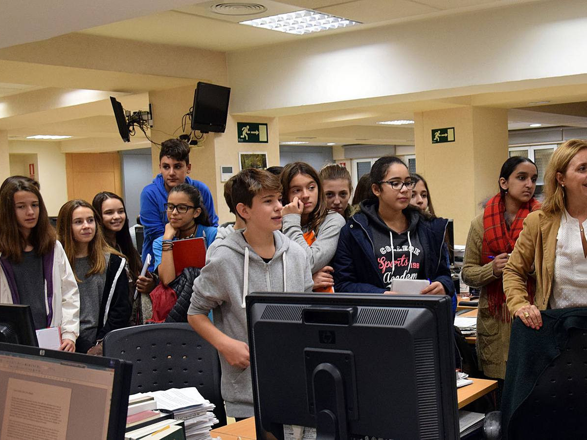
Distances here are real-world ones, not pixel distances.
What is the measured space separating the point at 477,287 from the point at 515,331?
1.08 m

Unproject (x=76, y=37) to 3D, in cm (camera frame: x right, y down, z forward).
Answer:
(-173, -145, 556)

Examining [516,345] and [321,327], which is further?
[516,345]

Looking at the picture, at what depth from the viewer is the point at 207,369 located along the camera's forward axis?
2679mm

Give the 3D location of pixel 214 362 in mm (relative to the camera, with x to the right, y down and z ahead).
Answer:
(-307, 549, 2676)

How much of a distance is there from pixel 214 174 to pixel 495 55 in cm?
275

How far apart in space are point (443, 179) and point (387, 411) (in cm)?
795

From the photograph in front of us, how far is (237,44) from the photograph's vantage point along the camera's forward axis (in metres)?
6.27

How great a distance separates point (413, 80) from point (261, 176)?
3.46 m

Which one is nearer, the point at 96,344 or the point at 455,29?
the point at 96,344

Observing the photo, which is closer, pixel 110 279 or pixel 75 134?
pixel 110 279

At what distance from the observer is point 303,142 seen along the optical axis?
1528cm

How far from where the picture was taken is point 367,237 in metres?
2.83

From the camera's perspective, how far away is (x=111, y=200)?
400cm

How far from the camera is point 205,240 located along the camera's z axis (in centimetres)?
373

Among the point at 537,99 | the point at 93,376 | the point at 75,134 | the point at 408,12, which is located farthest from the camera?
the point at 75,134

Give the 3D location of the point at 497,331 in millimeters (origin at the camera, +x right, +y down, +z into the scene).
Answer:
(968, 531, 3251)

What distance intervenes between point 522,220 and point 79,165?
12.9 m

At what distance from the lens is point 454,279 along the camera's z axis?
15.7 feet

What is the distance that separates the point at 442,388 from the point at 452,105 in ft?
25.4

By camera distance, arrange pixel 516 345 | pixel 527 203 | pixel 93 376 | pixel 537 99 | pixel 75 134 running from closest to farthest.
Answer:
1. pixel 93 376
2. pixel 516 345
3. pixel 527 203
4. pixel 537 99
5. pixel 75 134

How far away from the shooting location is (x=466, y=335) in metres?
3.59

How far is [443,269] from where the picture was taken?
2878 mm
